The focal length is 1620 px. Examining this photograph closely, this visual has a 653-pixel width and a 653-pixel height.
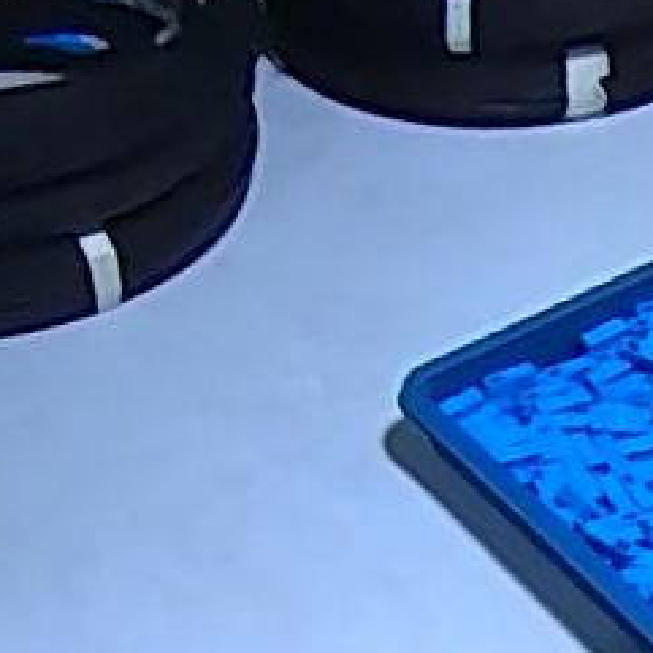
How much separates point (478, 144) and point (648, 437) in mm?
286

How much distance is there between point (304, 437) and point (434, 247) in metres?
0.156

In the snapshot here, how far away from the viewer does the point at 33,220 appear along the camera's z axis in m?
0.794

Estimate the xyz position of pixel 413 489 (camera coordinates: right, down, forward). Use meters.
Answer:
(0.039, 0.073, 0.728)

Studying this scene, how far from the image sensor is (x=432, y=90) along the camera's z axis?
951 millimetres

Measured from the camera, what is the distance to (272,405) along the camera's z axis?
776mm

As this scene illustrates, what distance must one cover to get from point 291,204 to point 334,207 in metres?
0.029

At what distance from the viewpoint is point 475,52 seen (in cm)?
92.9

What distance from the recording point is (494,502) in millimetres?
697

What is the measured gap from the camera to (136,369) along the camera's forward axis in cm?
81.1

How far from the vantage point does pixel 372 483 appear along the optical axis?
0.736 meters

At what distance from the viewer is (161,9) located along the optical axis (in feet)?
3.225

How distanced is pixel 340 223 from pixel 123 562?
26.0cm

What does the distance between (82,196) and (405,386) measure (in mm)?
186

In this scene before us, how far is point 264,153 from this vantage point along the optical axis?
3.188ft

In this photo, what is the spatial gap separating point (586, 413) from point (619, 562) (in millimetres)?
99

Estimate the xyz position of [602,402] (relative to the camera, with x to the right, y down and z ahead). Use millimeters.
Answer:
(128, 35, 748)

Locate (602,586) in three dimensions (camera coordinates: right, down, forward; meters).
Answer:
(0.114, 0.107, 0.656)
